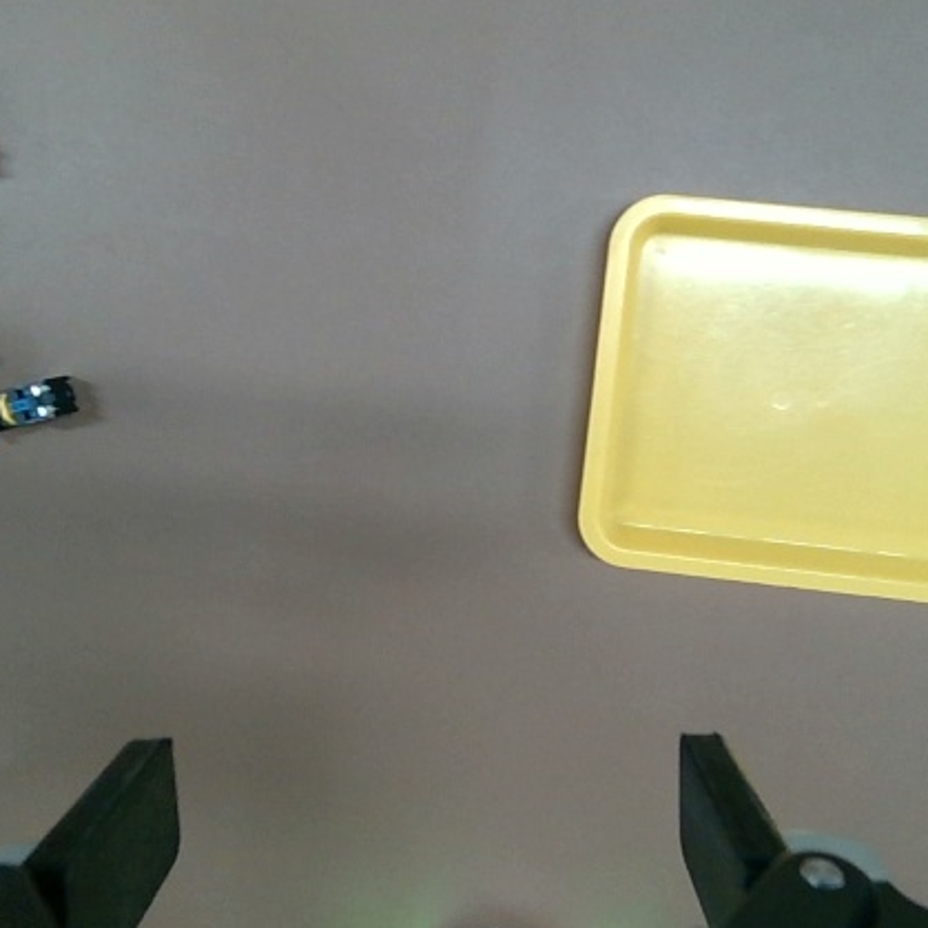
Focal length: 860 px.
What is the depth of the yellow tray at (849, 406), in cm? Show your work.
Actual size ≈ 26.5 cm
Edge pixels: (822, 589), (867, 213)
Apparent size = √((867 - 822)² + (589 - 213)²) = 379 px
Depth = focal length · actual size / apparent size = 860 · 26.5 / 379 = 60.1 cm
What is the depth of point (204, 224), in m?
0.641
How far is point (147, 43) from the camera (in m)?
0.622
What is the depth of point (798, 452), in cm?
62.7
